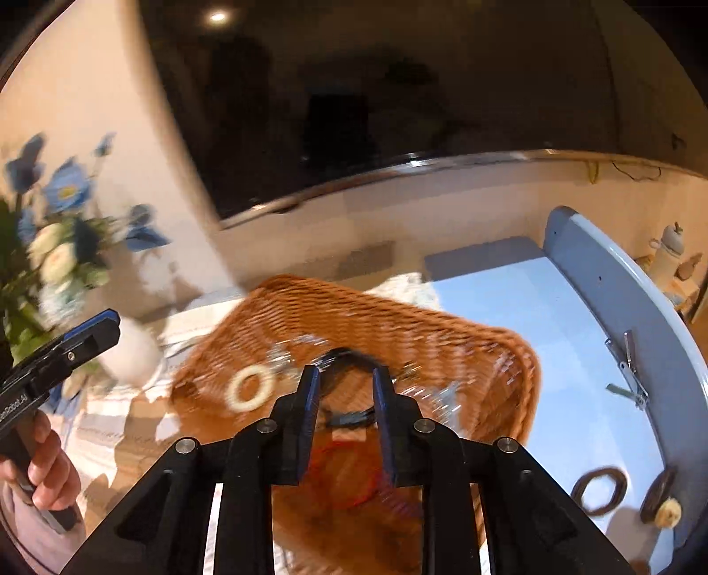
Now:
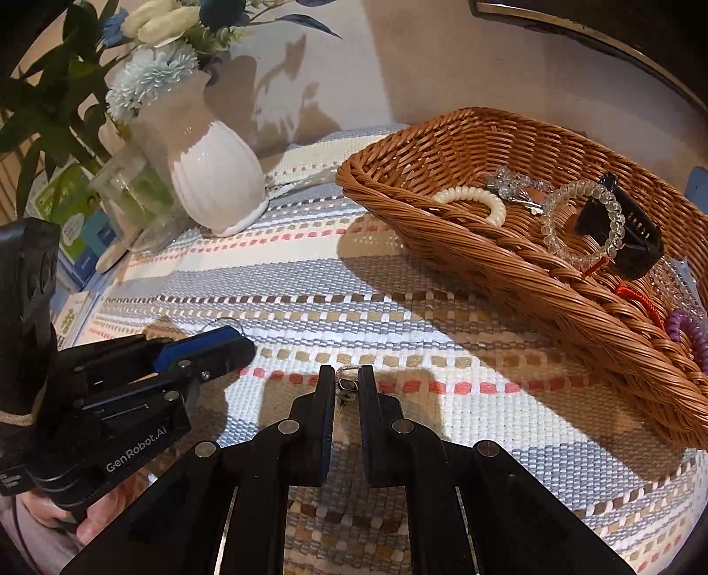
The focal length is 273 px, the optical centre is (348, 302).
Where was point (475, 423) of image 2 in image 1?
hidden
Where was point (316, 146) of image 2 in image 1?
[186, 313]
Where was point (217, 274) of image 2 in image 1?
[143, 421]
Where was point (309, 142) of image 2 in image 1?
[182, 306]
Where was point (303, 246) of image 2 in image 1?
hidden
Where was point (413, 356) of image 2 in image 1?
hidden
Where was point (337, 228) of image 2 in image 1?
hidden
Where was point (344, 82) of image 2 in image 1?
[191, 258]
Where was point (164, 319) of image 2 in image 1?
[121, 450]
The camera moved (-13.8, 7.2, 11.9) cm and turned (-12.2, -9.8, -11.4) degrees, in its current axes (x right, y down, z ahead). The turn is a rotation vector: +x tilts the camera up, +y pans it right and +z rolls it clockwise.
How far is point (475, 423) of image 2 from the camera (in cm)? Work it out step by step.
In image 1: hidden, so can't triangulate
Depth by eye ≈ 10.6 cm
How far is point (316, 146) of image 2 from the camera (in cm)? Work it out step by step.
In image 1: (186, 313)
Lens distortion: too large to triangulate
Depth by eye ≈ 27.6 cm
